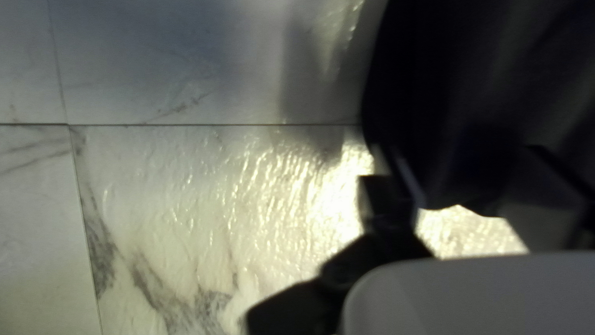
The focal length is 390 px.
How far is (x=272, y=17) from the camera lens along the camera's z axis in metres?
0.14

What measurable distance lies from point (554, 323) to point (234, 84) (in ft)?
0.39

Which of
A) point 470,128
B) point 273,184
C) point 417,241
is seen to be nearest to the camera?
point 417,241

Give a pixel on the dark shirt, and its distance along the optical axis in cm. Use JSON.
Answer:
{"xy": [503, 54], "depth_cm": 14.4}

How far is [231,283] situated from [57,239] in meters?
0.07

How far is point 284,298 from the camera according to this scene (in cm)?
10.0

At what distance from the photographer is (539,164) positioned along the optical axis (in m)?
0.14

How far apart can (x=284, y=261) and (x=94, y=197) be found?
8.6 cm

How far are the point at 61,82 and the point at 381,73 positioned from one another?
11.2 cm

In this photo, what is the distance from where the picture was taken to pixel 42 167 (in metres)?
0.14

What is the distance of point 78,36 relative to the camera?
0.419ft

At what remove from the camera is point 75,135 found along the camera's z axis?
140 millimetres

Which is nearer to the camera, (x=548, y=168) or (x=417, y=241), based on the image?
(x=417, y=241)

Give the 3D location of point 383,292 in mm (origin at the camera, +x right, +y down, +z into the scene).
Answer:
(16, 24, 76)

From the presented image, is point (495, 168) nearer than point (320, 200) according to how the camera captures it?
Yes

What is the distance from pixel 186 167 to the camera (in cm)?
15.6

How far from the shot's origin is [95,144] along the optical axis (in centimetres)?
14.3

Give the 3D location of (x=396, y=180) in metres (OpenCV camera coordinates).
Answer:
(0.032, 0.004, 0.129)
